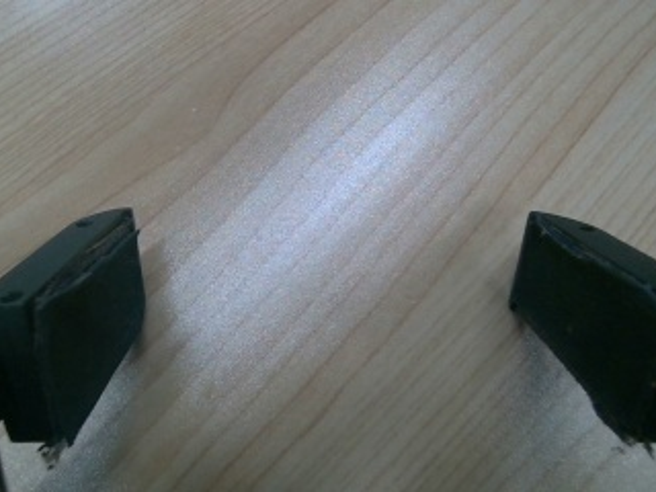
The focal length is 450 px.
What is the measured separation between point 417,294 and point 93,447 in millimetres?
76

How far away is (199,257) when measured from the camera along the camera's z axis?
101mm

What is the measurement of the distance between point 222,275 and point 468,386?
0.194 ft

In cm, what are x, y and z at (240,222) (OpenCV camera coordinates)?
(-2.1, -0.6, 10.5)

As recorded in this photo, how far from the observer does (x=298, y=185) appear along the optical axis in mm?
109

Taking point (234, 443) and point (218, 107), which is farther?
point (218, 107)

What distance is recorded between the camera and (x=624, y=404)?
0.215 feet

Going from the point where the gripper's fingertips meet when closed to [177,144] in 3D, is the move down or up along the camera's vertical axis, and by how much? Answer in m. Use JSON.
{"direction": "up", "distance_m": 0.021}

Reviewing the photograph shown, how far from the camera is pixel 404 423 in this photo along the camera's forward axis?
0.310ft

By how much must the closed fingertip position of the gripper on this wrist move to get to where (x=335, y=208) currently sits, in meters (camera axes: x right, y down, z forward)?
(0.004, -0.005, 0.000)

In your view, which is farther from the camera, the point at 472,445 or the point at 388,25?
the point at 388,25

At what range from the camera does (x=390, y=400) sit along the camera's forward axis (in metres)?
0.095

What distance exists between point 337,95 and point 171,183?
4.9cm

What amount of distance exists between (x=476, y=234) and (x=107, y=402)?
9.1 cm

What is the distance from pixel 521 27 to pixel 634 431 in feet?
0.361

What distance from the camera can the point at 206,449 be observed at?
0.292ft

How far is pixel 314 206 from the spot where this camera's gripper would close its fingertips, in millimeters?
5

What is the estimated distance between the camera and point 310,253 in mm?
104

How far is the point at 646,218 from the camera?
11.4cm

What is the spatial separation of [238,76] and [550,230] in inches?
3.32

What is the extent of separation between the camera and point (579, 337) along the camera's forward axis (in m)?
0.074

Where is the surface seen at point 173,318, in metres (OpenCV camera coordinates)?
(-0.034, 0.016, 0.097)

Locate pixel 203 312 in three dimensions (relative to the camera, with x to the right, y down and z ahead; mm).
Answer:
(-28, 15, 98)

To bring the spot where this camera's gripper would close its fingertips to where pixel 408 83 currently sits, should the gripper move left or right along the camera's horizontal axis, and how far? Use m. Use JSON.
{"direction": "right", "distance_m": 0.024}

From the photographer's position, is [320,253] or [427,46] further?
[427,46]
